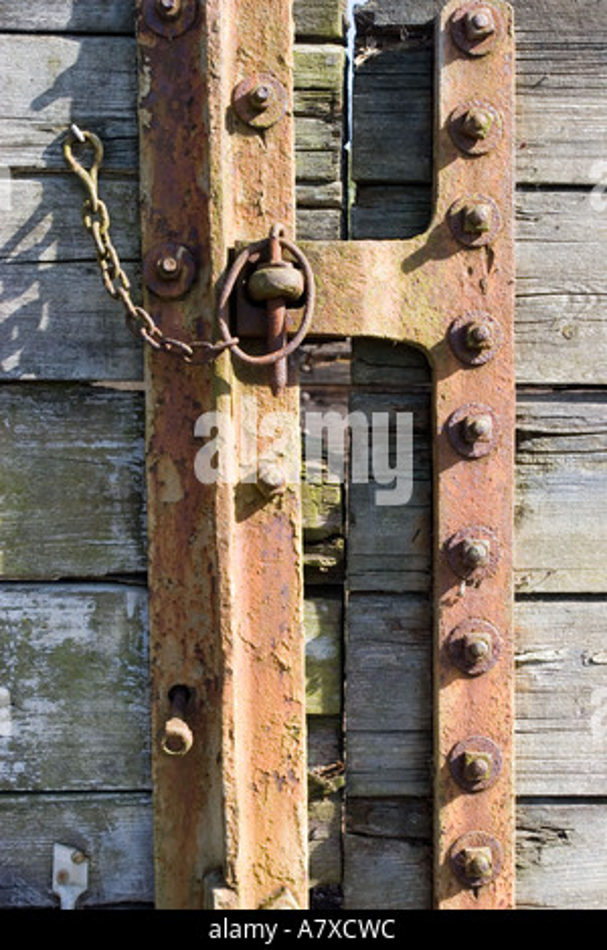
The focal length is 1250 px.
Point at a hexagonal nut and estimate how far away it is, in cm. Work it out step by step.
Location: (474, 647)
Edge pixels: (466, 674), (482, 621)
Size in pixels = sqrt((482 - 466)^2 + (674 - 621)^2) = 55 px
True size: about 4.8 cm
Distance from the camera = focal length * true size / size in pixels = 1250 * 4.8 / 55 = 109.1 cm
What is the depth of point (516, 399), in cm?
112.6
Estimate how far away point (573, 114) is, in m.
1.109
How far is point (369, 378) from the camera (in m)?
1.111
